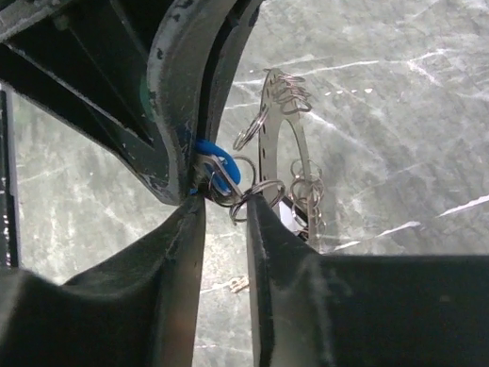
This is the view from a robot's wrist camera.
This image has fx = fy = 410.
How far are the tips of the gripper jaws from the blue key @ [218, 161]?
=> 2.6 centimeters
